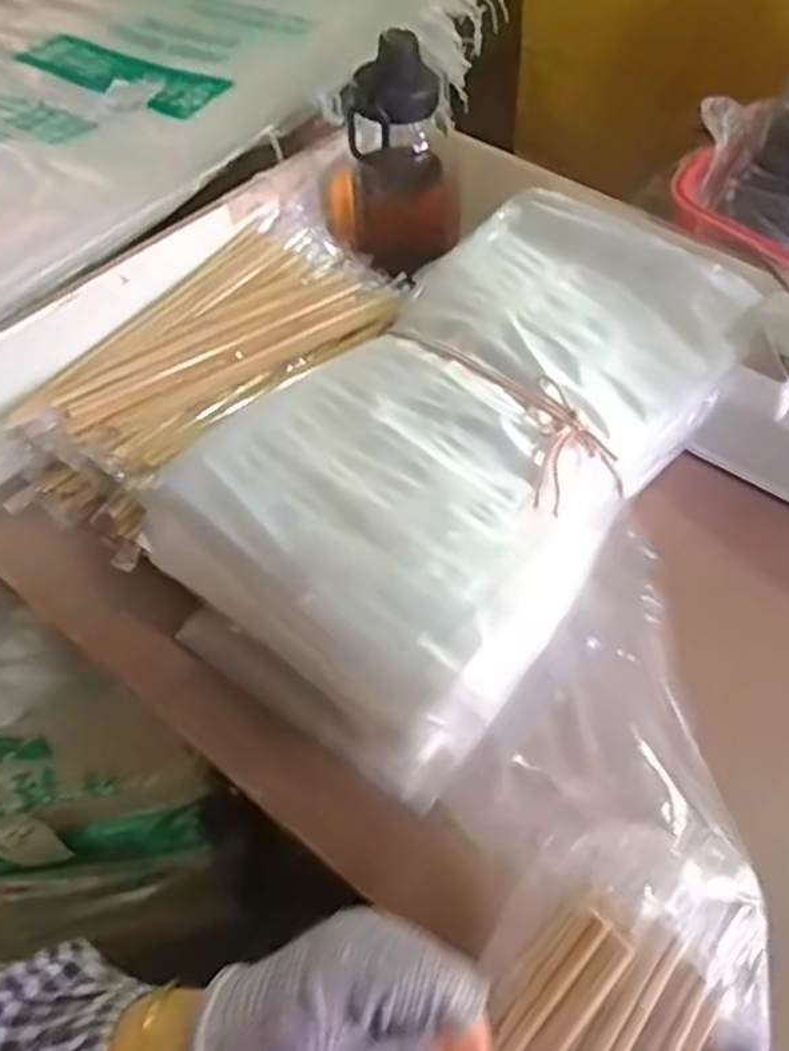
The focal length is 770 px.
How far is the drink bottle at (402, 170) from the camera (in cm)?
63.3
